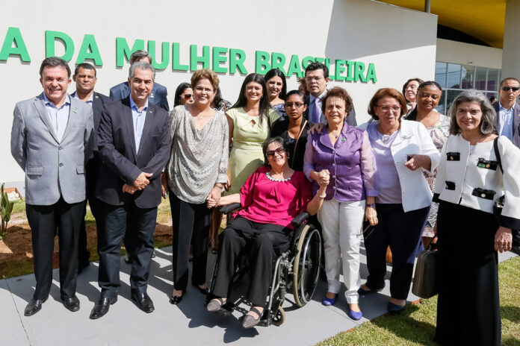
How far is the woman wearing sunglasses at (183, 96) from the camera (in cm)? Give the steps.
Opposite edges: (183, 82), (183, 105)
Real size ≈ 25.7 cm
Size in the image = 105 - 82 = 23 px
Focal length ≈ 400 px
Distance = focal length · real size / size in the image = 400 · 25.7 / 23 = 447.0 cm
